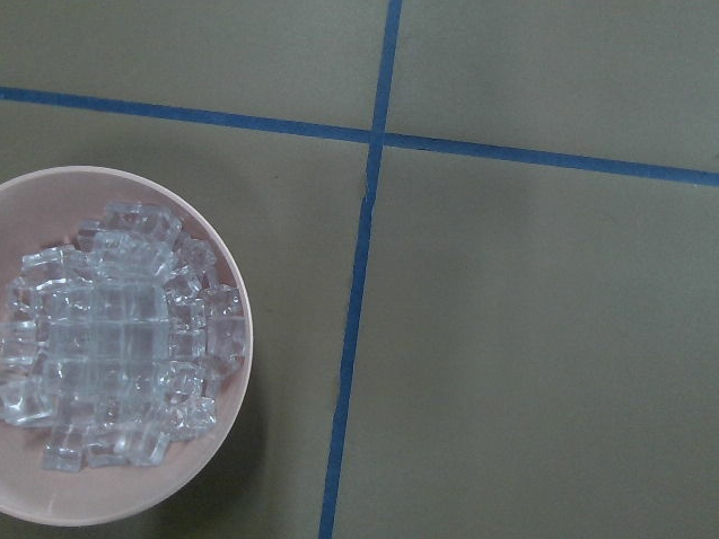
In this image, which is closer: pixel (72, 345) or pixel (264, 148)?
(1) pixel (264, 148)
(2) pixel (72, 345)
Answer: 2
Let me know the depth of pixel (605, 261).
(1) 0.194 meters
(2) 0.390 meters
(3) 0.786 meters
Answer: 2
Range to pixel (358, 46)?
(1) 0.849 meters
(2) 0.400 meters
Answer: 2
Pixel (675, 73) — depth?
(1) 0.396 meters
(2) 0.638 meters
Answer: 1
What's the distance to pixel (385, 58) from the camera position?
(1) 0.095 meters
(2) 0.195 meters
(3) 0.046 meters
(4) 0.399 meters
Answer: 4
